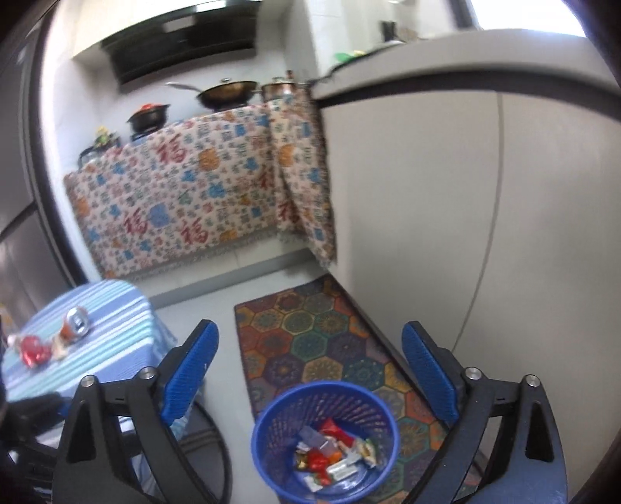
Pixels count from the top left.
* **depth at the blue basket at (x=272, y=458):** 13 in
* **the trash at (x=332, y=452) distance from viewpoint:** 15 in
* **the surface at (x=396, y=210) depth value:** 18 in
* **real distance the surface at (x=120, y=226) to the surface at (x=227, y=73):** 43 in
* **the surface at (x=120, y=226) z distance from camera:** 30 in
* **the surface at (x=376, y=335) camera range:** 30 in
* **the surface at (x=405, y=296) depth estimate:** 20 in
